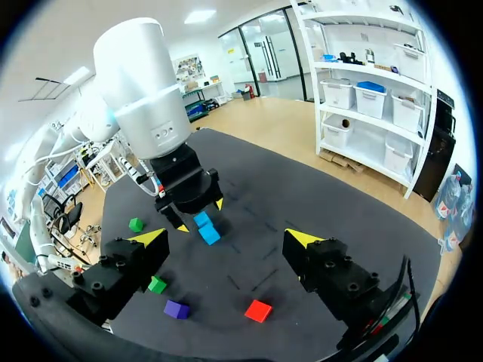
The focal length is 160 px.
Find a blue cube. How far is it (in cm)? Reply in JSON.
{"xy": [208, 233], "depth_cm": 30.9}
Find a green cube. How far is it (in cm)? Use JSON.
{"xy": [156, 286], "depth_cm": 23.2}
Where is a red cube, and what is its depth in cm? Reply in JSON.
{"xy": [259, 311], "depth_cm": 16.7}
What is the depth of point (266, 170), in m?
0.459
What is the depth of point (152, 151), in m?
0.181
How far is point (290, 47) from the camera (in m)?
2.454
